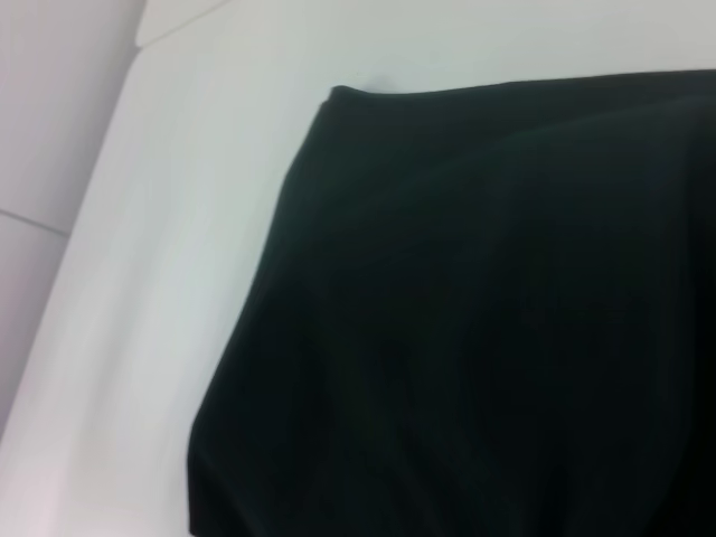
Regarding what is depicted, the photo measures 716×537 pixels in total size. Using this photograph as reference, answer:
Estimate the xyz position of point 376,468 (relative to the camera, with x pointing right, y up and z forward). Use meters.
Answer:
(0.005, -0.082, 0.281)

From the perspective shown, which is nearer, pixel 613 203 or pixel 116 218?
pixel 613 203

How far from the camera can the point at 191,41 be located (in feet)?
2.041

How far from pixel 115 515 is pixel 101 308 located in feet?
0.646

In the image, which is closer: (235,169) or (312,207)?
(312,207)

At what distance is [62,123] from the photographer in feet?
2.454

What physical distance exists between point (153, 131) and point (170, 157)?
0.064m

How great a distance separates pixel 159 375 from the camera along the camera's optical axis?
0.468 metres

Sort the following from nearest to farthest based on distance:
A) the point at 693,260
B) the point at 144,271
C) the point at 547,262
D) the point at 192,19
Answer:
the point at 693,260, the point at 547,262, the point at 144,271, the point at 192,19

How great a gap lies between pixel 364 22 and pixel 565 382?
0.884ft

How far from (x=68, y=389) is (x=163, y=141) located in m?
0.229

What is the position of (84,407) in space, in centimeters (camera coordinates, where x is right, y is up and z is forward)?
(-22.4, -11.0, 54.7)

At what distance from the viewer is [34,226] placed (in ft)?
2.446

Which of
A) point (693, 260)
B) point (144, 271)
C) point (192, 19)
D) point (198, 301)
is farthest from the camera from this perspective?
point (192, 19)

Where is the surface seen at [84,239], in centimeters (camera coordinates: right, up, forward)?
(-27.8, 3.0, 67.8)

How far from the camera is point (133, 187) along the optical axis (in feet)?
2.036

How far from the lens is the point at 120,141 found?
68.8 cm

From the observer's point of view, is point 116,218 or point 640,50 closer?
point 640,50

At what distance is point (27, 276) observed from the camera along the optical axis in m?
0.748

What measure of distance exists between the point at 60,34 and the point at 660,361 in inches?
28.59

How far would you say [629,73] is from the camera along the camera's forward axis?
10.17 inches

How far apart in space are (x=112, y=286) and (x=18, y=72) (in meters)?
0.294

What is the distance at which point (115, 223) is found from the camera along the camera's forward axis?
0.627 m
